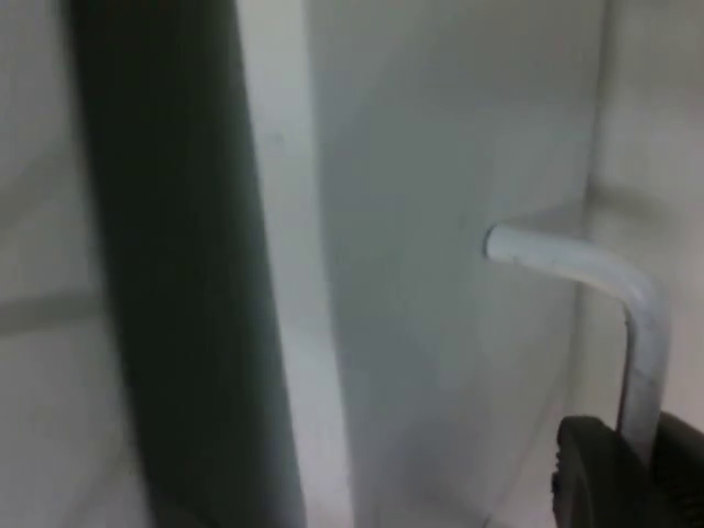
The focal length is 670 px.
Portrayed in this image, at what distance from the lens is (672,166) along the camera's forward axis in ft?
0.449

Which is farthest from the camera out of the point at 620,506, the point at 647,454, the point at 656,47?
the point at 656,47

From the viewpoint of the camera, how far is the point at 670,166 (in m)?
0.137

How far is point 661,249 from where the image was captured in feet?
0.474

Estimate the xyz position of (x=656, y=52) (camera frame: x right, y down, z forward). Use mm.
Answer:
(58, -43, 132)

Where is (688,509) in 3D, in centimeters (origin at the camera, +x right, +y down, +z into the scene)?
(4.9, 3.4, 10.0)

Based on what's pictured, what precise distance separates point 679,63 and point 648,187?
0.025 meters

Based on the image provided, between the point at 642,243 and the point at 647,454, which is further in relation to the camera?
the point at 642,243

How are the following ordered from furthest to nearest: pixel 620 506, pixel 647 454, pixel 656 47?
pixel 656 47
pixel 647 454
pixel 620 506

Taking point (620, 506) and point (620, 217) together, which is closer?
point (620, 506)

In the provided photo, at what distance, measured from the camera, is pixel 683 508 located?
0.100 m

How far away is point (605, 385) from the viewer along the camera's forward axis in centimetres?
16.7

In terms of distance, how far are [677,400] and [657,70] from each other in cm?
7.3

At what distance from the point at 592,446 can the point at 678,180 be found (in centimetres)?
6.3

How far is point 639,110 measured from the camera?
0.451 ft

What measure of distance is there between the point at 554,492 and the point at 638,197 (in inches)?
2.52

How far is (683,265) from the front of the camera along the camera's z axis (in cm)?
14.2

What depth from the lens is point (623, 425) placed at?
0.107 m

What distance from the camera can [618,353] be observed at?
161mm

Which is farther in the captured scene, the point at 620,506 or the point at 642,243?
the point at 642,243

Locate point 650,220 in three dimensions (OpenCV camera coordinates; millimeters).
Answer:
(62, -12, 144)
